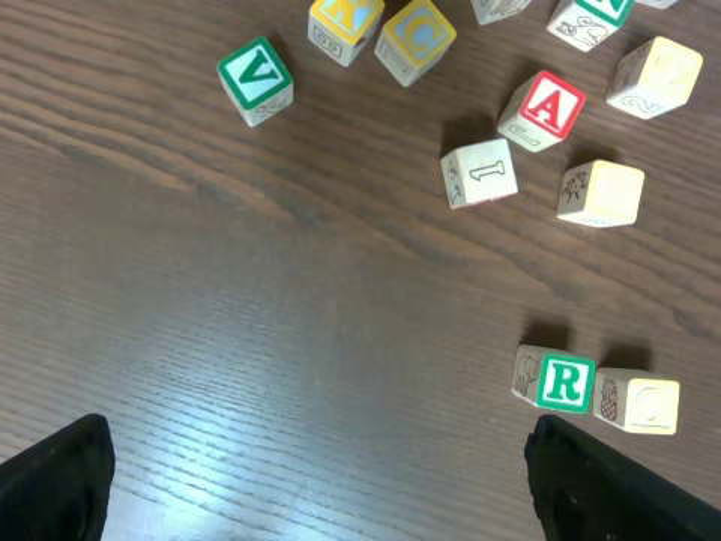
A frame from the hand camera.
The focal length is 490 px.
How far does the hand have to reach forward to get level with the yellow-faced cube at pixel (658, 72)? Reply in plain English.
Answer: The along-axis distance from the fingertips to the yellow-faced cube at pixel (658, 72) works out to 8.4 inches.
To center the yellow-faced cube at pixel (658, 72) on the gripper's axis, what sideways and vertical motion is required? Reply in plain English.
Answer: Aligning the claw with the yellow-faced cube at pixel (658, 72) in gripper coordinates takes 7.4 inches right and 2.1 inches up.
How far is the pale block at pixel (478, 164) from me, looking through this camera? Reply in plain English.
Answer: From the lens, the pale block at pixel (478, 164) is about 10.2 inches away.
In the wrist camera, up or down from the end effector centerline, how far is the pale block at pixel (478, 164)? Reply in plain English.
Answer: In the gripper frame, the vertical correction needed to align with the pale block at pixel (478, 164) is 0.4 inches up.
